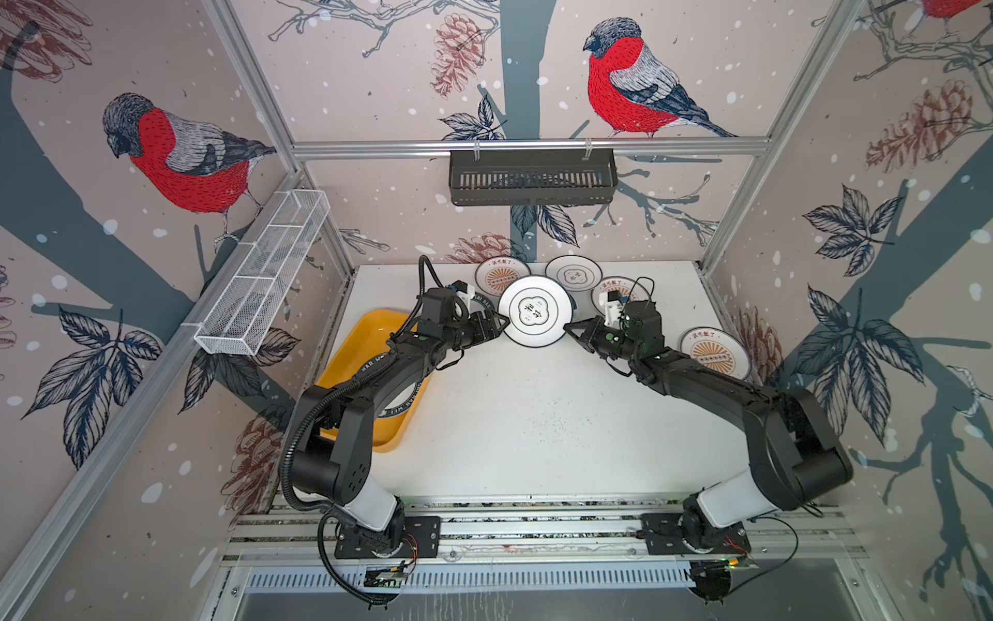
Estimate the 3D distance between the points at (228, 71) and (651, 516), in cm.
125.0
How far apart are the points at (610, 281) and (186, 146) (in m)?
1.043
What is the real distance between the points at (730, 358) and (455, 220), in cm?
85.7
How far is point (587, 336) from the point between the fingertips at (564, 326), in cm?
10.7
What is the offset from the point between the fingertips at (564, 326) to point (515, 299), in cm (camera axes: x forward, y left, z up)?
3.2, 11.2, 6.3
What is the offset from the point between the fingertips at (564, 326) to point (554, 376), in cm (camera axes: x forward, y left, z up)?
10.5, 1.0, -13.7
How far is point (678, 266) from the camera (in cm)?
121.9
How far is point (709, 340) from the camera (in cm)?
104.0
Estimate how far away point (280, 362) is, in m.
0.926
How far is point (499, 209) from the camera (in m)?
1.118
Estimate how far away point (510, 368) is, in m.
0.979
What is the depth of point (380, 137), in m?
0.942
